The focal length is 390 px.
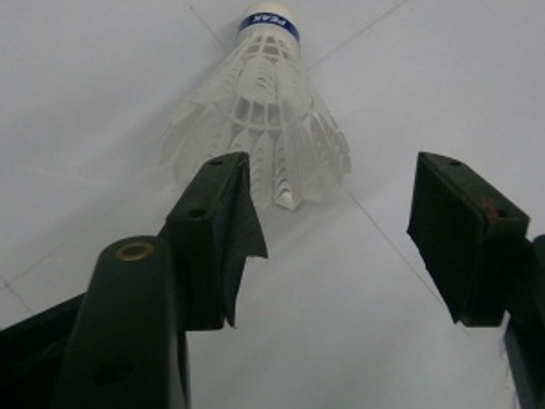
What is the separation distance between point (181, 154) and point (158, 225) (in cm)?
2.9

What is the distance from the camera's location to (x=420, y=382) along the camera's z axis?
0.514 feet

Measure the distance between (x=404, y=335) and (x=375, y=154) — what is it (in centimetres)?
7.9

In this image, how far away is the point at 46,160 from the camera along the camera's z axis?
156 millimetres

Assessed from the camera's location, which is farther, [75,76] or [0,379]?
[75,76]

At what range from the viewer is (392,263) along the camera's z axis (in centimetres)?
16.4

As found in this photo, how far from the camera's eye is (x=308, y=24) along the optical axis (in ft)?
0.591

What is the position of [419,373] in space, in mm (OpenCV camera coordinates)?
(61, 71, 157)

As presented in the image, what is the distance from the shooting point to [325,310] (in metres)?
0.158

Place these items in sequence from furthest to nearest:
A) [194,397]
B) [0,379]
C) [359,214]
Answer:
[359,214] → [194,397] → [0,379]

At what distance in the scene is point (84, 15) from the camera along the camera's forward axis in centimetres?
16.8

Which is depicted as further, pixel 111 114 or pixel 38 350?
pixel 111 114

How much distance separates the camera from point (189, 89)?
0.168m

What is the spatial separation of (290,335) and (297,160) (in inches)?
2.73

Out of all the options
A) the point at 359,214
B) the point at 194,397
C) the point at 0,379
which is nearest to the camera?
the point at 0,379

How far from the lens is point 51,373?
6.9 centimetres

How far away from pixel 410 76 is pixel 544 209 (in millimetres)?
92

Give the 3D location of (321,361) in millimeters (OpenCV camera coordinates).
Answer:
(20, 62, 154)

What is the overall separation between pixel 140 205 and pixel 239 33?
0.252ft

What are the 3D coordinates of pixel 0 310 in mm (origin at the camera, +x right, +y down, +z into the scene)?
(-93, 37, 145)

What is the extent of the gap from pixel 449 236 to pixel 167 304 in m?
0.064

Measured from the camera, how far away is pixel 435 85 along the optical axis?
183mm

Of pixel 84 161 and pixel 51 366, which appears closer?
pixel 51 366
